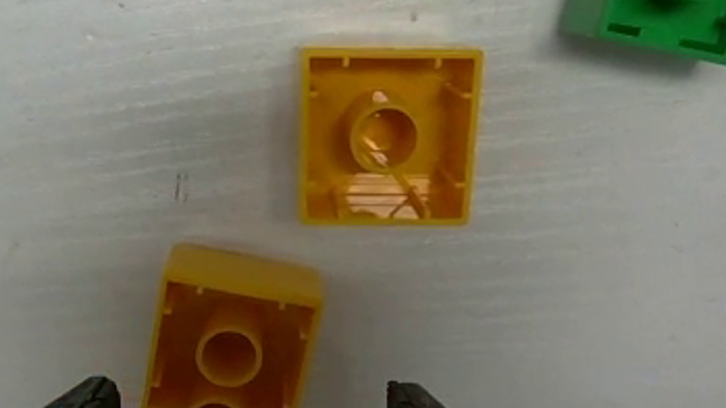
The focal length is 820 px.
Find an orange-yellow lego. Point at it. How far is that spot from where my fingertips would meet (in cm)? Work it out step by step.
Where the fingertips would meet: at (250, 399), depth ~ 14.9 cm
Orange-yellow lego: at (390, 113), depth ~ 14.9 cm
Ahead = object depth - fingertip depth = 14.9 - 14.9 = 0.0 cm
Right of the fingertips ~ 2.5 cm
Down from the fingertips ~ -5.2 cm
Distance = sqrt(ahead**2 + right**2 + down**2) = sqrt(0.0**2 + 2.5**2 + (-5.2)**2) = 5.8 cm
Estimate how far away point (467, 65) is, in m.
0.143
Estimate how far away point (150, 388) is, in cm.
16.4
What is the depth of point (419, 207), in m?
0.155
